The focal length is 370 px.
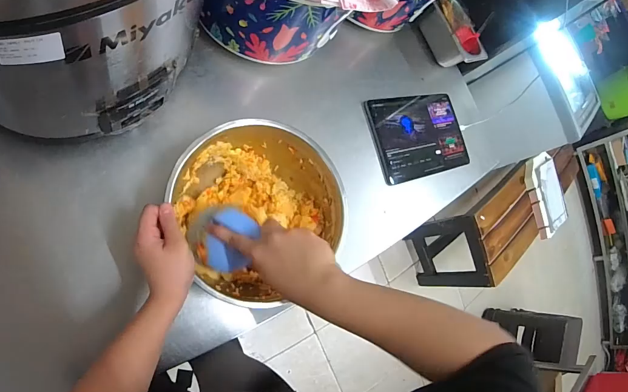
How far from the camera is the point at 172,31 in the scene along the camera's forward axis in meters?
0.369

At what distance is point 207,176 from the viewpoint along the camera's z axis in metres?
0.516

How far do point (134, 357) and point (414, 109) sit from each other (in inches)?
26.10

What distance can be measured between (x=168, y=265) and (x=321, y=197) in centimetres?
24.5

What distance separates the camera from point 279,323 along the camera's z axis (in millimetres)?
1336

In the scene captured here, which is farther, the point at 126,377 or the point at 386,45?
the point at 386,45

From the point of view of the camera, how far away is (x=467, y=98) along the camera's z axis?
33.21 inches

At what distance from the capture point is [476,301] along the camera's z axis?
190.3cm

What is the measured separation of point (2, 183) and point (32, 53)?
1.015 ft

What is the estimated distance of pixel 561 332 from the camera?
1.461 metres

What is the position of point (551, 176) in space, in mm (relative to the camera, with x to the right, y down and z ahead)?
(1111, -68, 1463)

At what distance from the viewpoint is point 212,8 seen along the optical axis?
496 millimetres

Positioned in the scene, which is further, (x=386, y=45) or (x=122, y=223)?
(x=386, y=45)

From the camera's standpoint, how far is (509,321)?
173.2 cm

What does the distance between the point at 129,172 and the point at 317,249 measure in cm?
31.6

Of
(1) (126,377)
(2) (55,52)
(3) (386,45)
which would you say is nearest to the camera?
(2) (55,52)

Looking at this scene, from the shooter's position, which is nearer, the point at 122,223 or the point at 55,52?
the point at 55,52

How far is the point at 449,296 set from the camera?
1.802m

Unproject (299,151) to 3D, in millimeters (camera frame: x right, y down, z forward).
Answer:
(-19, -62, 524)

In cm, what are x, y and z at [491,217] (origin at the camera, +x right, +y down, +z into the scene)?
(68.9, 8.7, 131.5)

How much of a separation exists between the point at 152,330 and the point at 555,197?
174.3 cm

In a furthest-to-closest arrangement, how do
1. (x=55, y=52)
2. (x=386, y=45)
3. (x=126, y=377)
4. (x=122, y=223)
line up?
(x=386, y=45), (x=122, y=223), (x=126, y=377), (x=55, y=52)

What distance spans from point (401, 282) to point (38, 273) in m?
1.478
